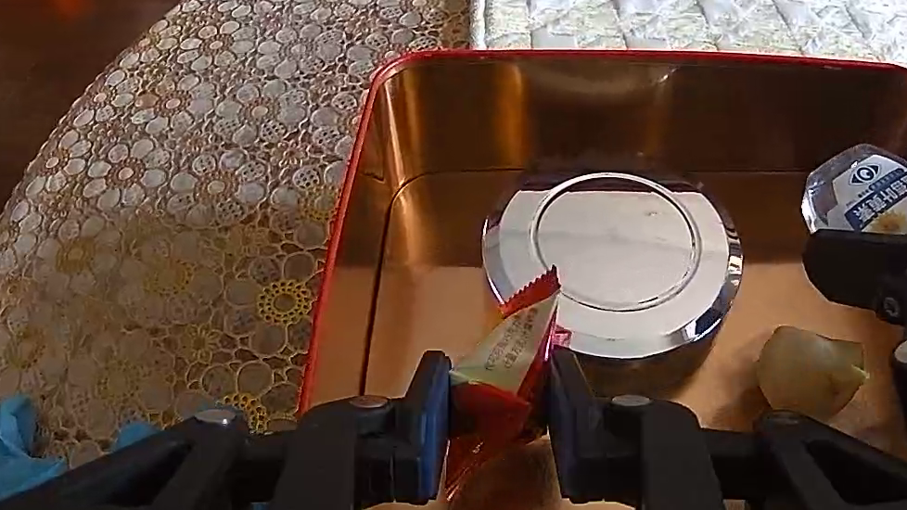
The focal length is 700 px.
How far should the jaws open to grab the round metal tin near column 645, row 256, in inches?
Answer:
It's about 2.8 inches across.
how far the half-hidden red packet near column 496, row 381 from the round metal tin near column 645, row 256
[inches]
Answer:
About 2.7 inches apart.
What depth would a depth sensor at the camera report for the half-hidden red packet near column 496, row 381, in inches?
Answer:
Its depth is about 5.5 inches.
Give me the range from the camera to the round metal tin near column 645, row 256. [inches]
Answer:
Depth: 7.5 inches.
